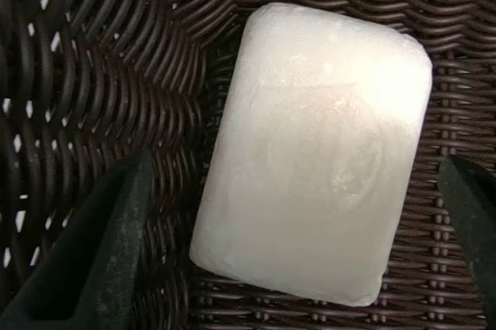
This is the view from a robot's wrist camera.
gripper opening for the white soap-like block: 2.4 inches
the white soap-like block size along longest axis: 3.4 inches
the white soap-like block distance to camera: 5.8 inches
